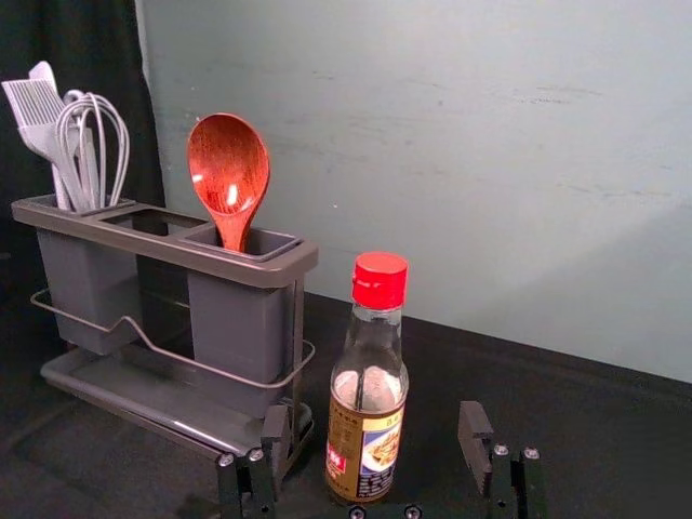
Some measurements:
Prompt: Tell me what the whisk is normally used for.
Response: A whisk is normally used for beating or mixing ingredients such as eggs, cream or batter.

Prompt: how far pixel (72, 467) from the red-capped bottle near (368, 401)
[centimeters] A rough figure will do. Format: JSON
Response: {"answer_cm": 22}

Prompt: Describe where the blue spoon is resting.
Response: The spoon is actually reddish-brown rather than blue, and it is standing in the right-hand cup of the grey utensil holder.

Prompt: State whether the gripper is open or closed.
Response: The gripper is open, with a wide gap between its two jaws.

